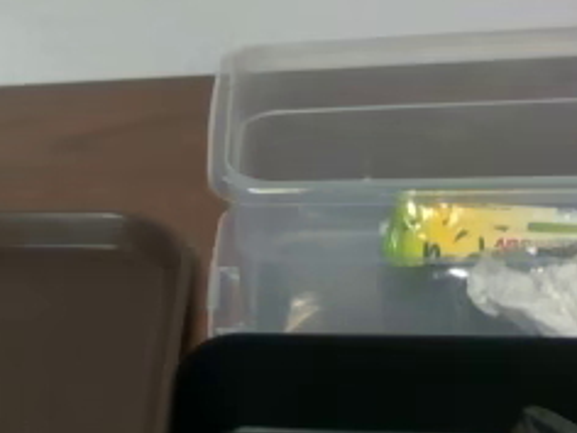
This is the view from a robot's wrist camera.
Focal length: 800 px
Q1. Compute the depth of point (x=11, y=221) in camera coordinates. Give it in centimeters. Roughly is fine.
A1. Roughly 42 cm.

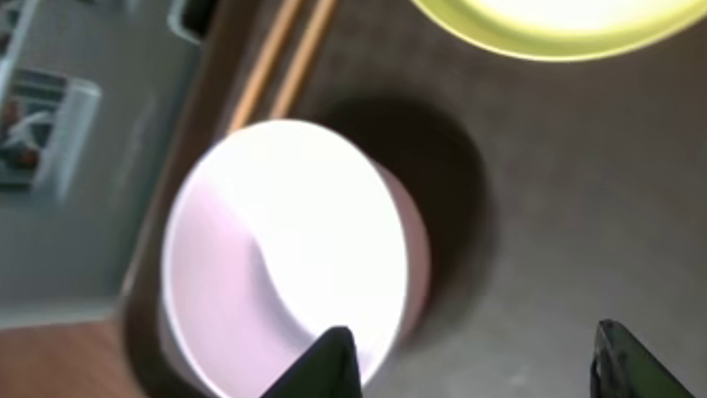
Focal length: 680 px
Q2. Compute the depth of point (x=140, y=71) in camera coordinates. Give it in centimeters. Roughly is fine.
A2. Roughly 35 cm.

